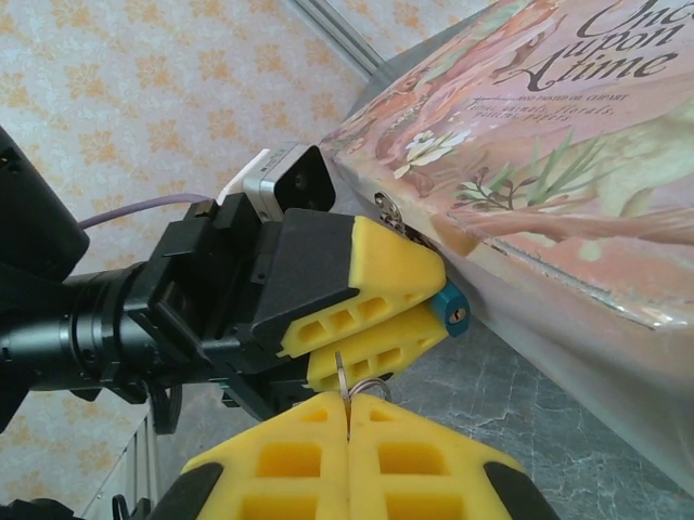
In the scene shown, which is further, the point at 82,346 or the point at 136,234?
the point at 136,234

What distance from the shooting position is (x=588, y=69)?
0.466 ft

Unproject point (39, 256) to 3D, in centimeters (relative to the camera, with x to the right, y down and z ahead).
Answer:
(-12.4, 0.0, 16.7)

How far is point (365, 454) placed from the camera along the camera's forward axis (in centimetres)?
6.7

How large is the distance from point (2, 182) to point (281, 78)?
0.649 meters

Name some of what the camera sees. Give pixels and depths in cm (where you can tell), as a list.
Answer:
- small blue-teal padlock (449, 313): 15.3 cm
- key (339, 374)

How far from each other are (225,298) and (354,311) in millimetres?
51

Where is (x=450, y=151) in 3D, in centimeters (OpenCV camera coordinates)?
(3.7, -4.0, 15.9)

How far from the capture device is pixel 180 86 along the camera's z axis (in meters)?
0.669

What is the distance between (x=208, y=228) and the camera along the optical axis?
0.158m

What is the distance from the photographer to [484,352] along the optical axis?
9.75 inches

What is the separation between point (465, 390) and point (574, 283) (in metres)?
0.176

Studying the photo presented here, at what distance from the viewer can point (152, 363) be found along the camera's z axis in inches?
6.76

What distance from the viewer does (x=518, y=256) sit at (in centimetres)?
9.9

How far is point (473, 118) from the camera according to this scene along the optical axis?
16.9cm

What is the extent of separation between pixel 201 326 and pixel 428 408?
159mm

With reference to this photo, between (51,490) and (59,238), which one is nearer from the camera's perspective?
(59,238)

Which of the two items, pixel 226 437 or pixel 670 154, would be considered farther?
pixel 226 437
